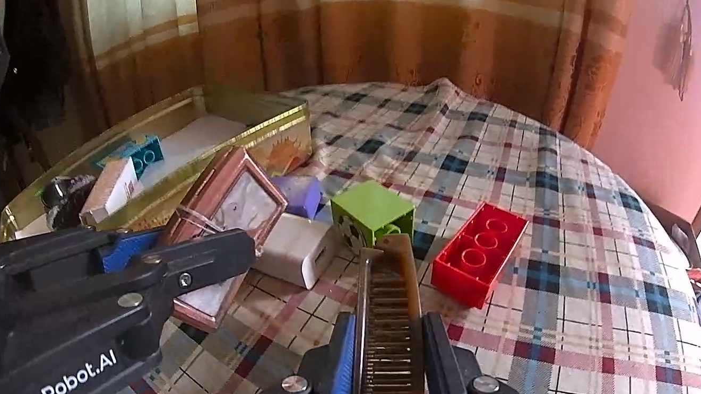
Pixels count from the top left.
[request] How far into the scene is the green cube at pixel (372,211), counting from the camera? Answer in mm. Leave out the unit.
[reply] 176
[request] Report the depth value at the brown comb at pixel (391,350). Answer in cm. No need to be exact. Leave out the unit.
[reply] 11
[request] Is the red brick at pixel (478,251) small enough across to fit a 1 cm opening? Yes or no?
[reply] no
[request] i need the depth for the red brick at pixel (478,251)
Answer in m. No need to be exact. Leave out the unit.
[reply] 0.17
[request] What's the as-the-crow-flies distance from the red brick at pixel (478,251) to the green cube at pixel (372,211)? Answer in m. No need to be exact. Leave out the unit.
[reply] 0.06
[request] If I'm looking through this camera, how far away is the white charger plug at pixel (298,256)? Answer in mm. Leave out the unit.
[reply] 164
